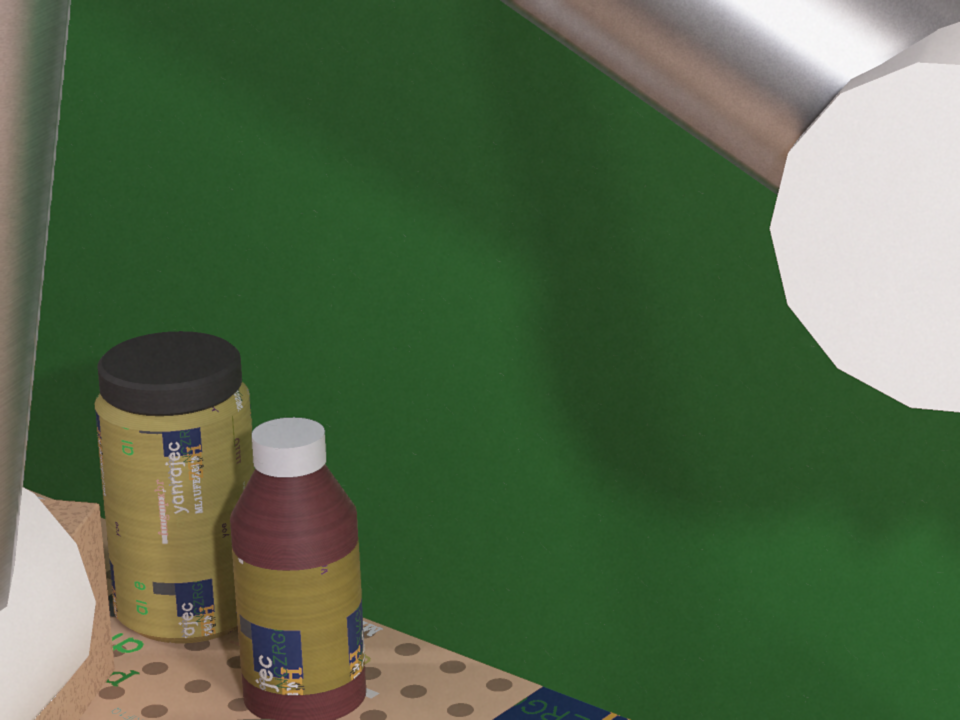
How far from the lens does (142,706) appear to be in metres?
1.206

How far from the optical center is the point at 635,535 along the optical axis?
134.7cm

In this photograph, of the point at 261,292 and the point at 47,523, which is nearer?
the point at 47,523

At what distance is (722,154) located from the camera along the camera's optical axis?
2.552 ft

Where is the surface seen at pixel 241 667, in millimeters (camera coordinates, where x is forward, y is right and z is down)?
(1198, -101, 131)

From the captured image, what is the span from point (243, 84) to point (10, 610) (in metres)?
0.557

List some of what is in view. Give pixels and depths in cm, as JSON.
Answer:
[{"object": "bottle", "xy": [297, 580], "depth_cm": 116.0}]

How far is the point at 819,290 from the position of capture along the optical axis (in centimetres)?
75.1

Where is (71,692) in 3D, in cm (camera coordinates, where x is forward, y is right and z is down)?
(118.5, -17.2, 14.0)

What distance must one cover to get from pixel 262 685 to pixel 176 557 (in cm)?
8.0

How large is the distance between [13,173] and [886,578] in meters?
0.561

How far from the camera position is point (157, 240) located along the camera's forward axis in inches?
59.12

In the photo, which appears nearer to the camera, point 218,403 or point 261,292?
point 218,403

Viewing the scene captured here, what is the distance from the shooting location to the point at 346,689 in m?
1.190

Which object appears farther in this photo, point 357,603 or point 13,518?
point 357,603

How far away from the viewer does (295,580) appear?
3.804ft

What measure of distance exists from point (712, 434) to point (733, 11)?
0.573m

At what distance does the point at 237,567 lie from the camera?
1.173 meters
